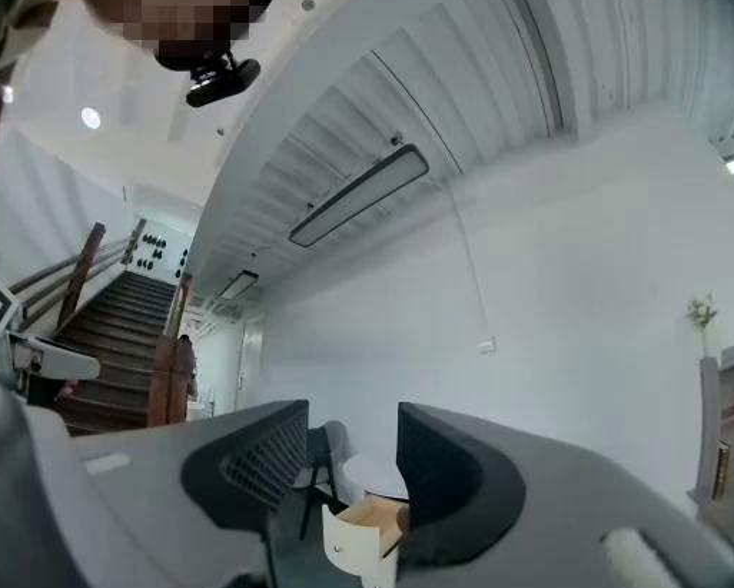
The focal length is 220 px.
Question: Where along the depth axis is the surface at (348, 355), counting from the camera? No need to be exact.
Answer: approx. 176 cm

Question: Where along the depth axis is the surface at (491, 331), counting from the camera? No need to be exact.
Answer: approx. 110 cm

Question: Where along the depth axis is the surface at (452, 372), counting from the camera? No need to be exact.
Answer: approx. 118 cm

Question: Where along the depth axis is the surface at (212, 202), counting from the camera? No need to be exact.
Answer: approx. 132 cm

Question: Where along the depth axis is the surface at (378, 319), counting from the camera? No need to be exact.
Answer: approx. 165 cm

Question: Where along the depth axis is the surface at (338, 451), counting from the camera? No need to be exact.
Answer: approx. 137 cm

